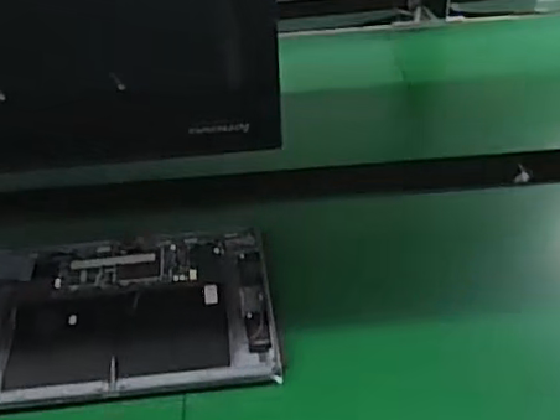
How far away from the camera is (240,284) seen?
0.616m

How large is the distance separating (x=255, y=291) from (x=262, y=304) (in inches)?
0.69

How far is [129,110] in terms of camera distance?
0.602 m

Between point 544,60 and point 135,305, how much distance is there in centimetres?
62.1

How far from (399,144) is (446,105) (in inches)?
3.10

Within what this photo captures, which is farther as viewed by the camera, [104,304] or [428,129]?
[428,129]

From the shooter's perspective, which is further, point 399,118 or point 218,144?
point 399,118

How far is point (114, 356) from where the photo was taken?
554 millimetres

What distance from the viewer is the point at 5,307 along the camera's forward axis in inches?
23.53

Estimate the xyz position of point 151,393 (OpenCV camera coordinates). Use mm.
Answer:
(-97, 138, 534)

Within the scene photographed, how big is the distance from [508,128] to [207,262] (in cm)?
47.4

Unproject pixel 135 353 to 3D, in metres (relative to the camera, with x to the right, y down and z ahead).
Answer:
(-0.115, 0.114, 0.562)

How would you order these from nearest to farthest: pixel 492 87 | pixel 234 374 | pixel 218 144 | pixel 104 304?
pixel 234 374 → pixel 104 304 → pixel 218 144 → pixel 492 87

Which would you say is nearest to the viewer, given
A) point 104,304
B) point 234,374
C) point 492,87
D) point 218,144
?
point 234,374

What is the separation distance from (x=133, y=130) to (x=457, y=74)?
1.620 feet

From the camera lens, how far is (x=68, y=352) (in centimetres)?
56.8

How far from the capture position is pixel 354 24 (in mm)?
996

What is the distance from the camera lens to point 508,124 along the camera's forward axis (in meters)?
0.909

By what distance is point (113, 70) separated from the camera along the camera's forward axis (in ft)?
1.891

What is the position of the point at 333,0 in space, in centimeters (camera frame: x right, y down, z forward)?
(8.1, -31.7, 106.9)

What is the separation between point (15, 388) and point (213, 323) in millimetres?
161

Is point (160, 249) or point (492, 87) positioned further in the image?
point (492, 87)

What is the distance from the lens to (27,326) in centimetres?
58.3
